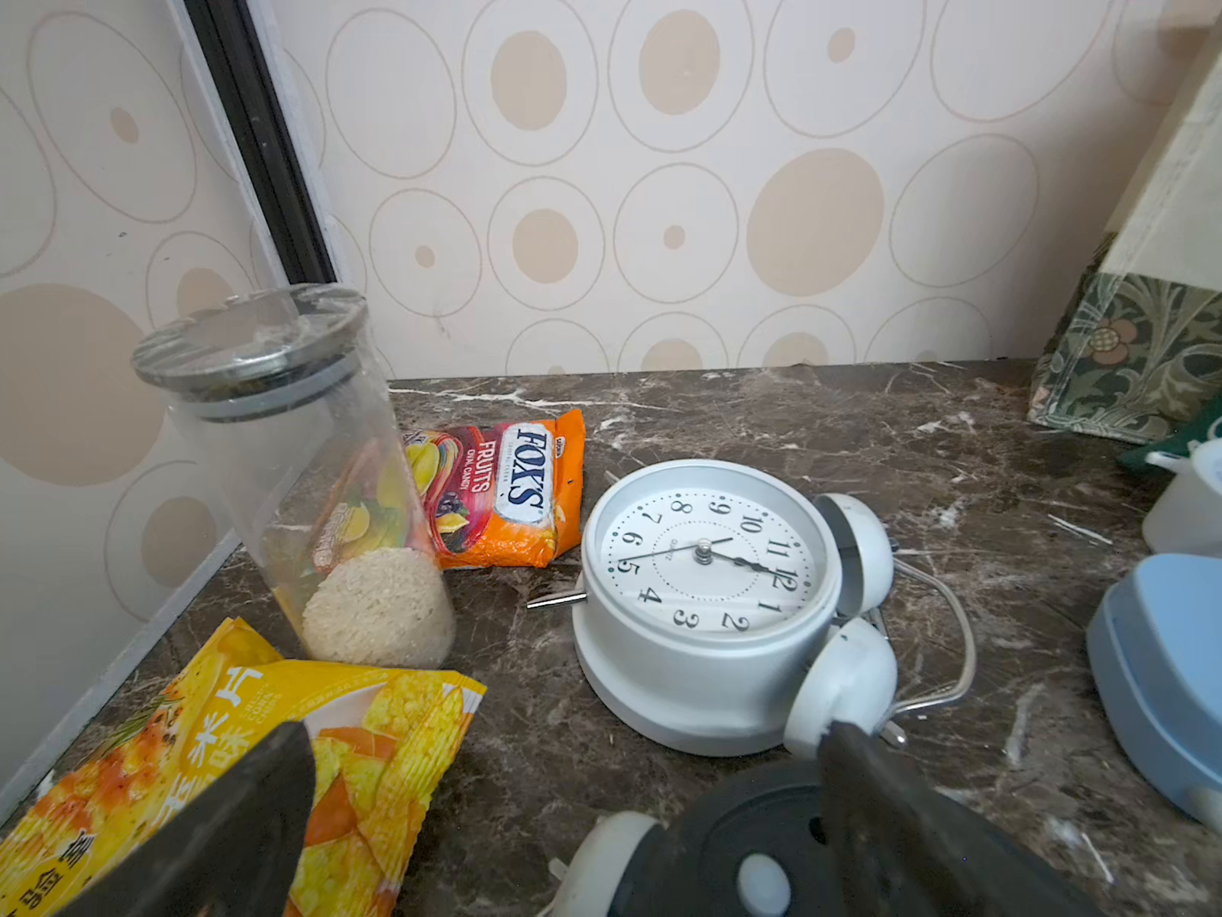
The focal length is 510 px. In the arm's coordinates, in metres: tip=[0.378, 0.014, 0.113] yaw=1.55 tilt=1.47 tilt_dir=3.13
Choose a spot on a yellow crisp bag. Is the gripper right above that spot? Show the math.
Yellow crisp bag: at (387, 720)
Where the gripper would land: (590, 887)
Error right in the picture ≈ -0.071 m
Error up in the picture ≈ 0.054 m
Picture right, in the arm's axes = (cos(yaw), sin(yaw)) = (cos(1.55), sin(1.55)) = (0.021, 1.000)
Picture up, in the arm's axes = (-sin(yaw), cos(yaw)) = (-1.000, 0.021)
Move = error right × picture right + error up × picture up = -0.071 × (0.021, 1.000) + 0.054 × (-1.000, 0.021) = (-0.055, -0.070) m
New position = tip + move = (0.378, 0.014) + (-0.055, -0.070) = (0.323, -0.056) m
Length of the move = √((-0.055)² + (-0.070)²) = 0.089 m
Lined up (within 0.02 m)? 0.089 ≥ 0.02, so no
